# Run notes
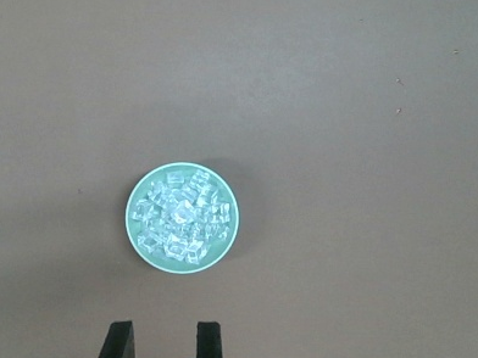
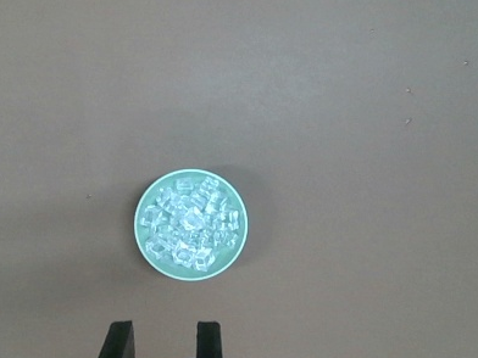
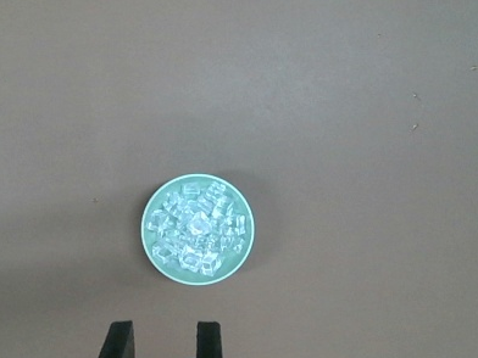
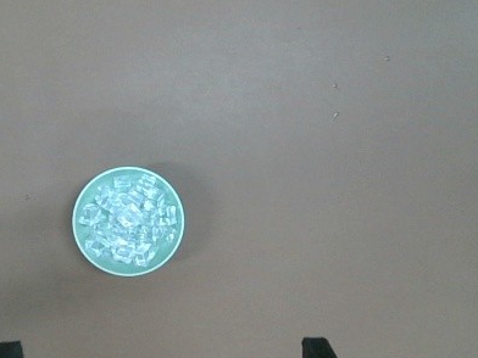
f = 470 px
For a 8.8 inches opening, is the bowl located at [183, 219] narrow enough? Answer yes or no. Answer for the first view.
yes
